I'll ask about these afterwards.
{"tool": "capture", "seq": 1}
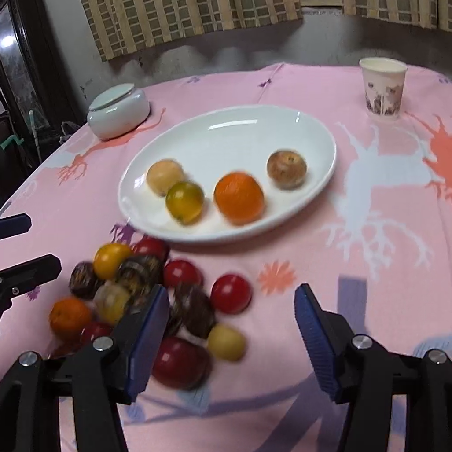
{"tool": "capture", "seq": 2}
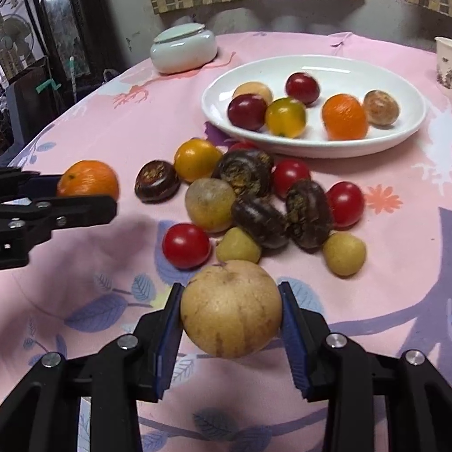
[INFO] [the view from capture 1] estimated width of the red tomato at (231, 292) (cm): 3
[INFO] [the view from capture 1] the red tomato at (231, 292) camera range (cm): 19
